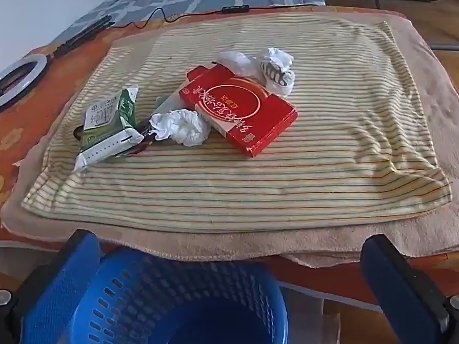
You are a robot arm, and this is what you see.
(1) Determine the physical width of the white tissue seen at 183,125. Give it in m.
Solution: Approx. 0.040 m
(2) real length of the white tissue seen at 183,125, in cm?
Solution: Approx. 7.3 cm
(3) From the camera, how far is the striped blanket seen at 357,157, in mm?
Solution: Approx. 327 mm
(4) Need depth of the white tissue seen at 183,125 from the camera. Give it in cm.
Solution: Approx. 37.7 cm
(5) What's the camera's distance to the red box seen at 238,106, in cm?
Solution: Approx. 36.9 cm
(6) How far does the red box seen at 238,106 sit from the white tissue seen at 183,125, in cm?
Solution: Approx. 6.9 cm
